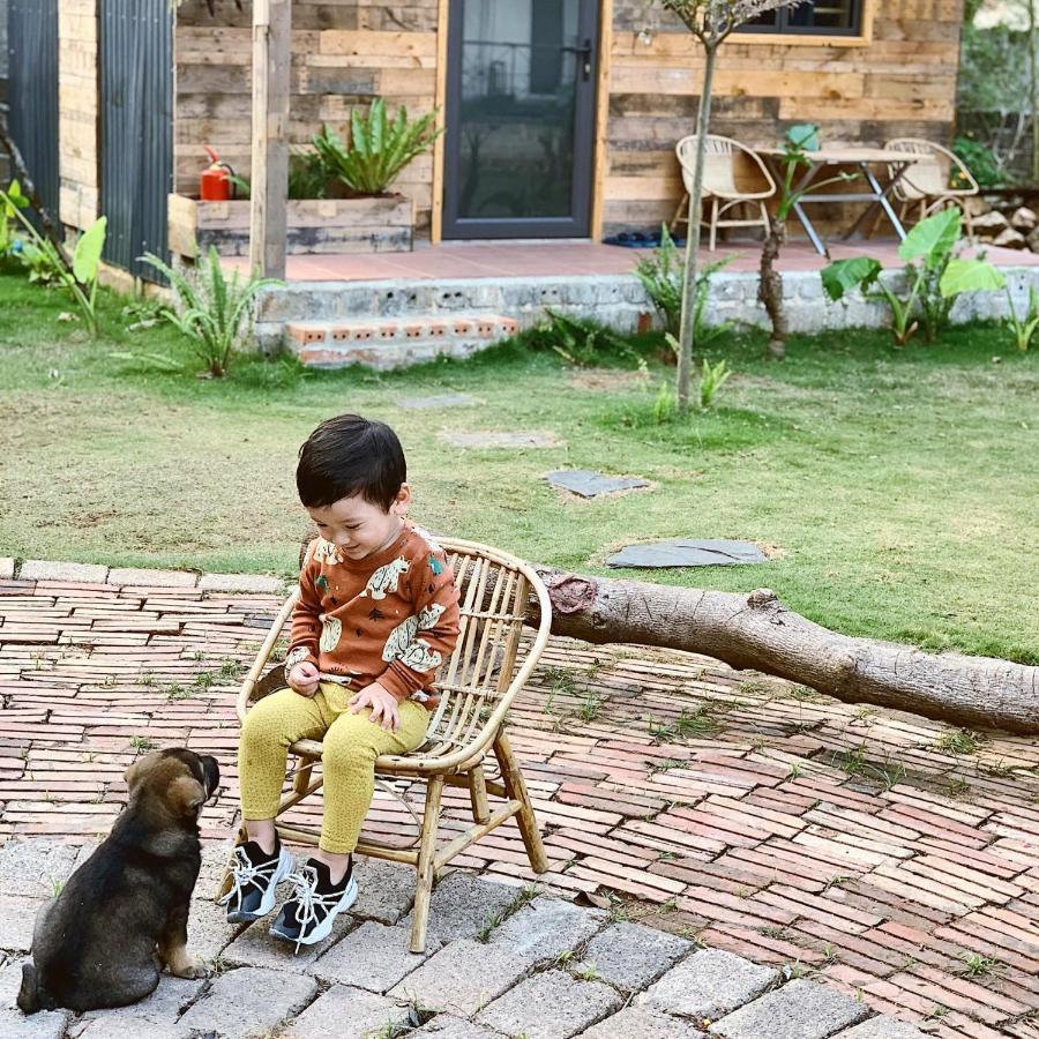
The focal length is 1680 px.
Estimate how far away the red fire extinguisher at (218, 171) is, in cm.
1107.0
